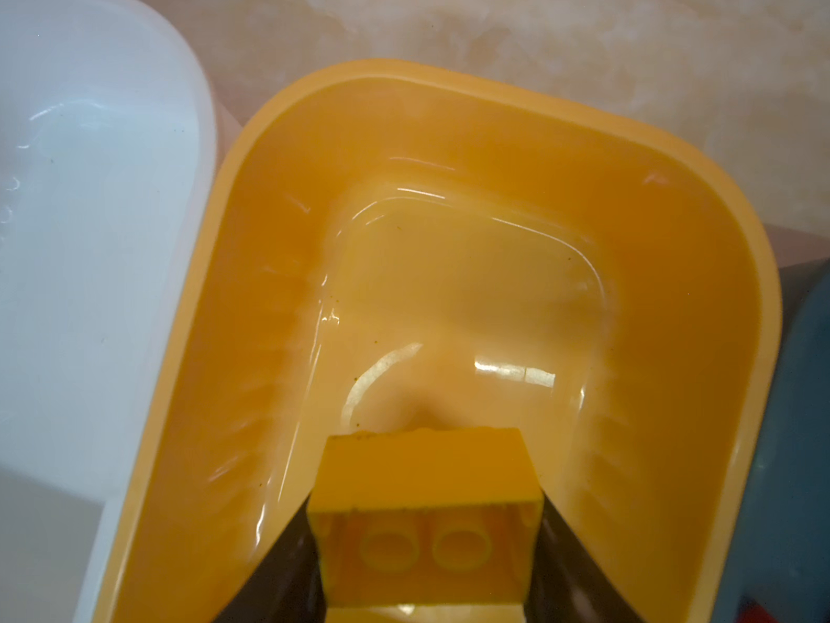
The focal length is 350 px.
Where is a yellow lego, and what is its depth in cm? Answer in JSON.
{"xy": [424, 504], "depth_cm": 7.0}
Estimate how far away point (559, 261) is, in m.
0.157
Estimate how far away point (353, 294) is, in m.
0.164
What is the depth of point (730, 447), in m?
0.093
